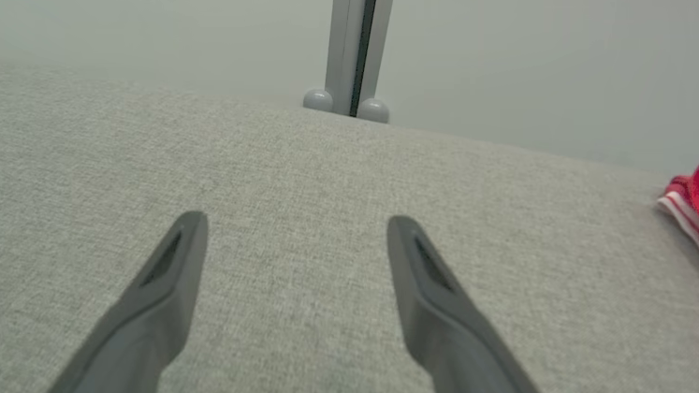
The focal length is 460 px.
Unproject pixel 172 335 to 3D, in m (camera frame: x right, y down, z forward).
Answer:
(-0.032, 0.025, 0.079)

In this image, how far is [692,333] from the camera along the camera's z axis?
0.17 metres

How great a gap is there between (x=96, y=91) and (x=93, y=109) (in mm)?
37

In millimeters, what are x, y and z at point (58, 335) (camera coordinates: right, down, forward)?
(-88, 42, 128)

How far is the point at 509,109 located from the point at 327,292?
450mm

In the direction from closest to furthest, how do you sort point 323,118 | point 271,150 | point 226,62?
1. point 271,150
2. point 323,118
3. point 226,62

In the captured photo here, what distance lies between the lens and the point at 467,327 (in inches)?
3.11

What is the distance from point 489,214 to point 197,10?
471mm

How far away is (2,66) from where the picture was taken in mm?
294

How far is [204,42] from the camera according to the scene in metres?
0.56

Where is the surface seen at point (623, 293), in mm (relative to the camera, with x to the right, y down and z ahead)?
(105, 37, 184)

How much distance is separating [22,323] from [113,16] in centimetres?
55.0

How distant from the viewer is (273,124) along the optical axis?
0.27 metres

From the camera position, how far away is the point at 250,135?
0.25 m

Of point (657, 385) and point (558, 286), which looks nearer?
point (657, 385)

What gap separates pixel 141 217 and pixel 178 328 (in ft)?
0.36

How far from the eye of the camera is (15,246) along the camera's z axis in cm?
15.3

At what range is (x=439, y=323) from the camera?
8.1 cm

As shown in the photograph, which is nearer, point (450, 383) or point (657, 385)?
point (450, 383)

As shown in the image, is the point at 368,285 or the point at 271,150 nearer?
the point at 368,285

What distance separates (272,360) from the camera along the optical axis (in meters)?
0.14

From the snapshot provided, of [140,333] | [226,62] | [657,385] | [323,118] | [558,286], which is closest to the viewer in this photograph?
[140,333]

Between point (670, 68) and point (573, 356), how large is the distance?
454mm
